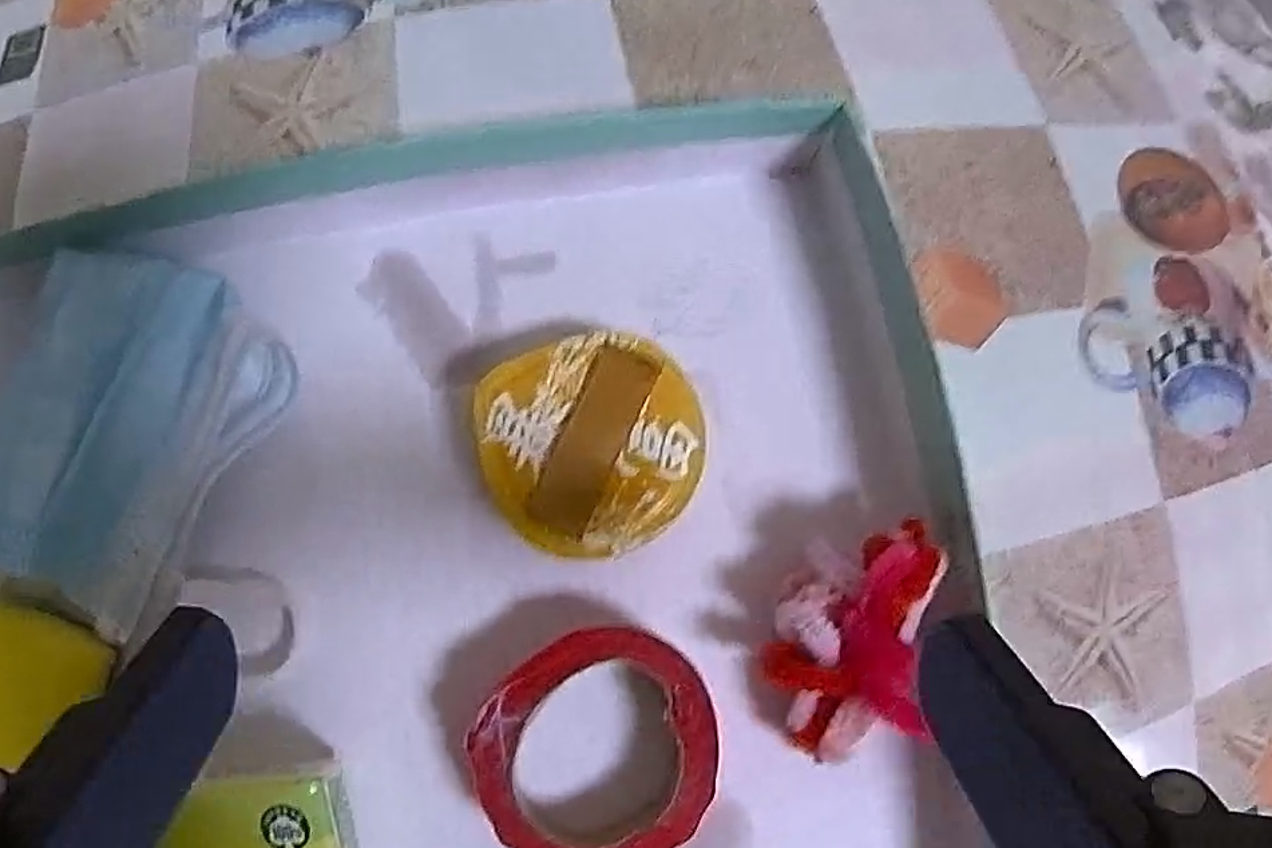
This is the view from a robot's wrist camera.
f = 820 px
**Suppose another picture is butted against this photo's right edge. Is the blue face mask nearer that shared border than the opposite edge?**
No.

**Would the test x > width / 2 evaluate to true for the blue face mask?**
No.

